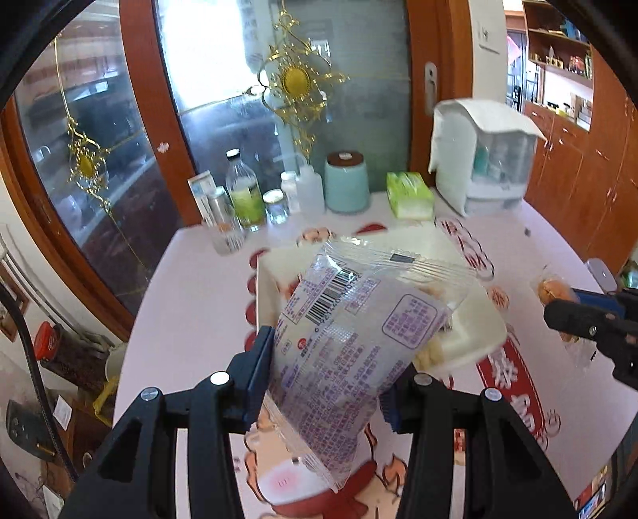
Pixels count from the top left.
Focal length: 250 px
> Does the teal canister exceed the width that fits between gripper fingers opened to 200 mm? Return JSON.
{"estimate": false}
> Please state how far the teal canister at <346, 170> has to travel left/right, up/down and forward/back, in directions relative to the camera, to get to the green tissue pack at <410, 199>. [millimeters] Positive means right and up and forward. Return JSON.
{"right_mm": 150, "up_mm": -58, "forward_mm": 9}
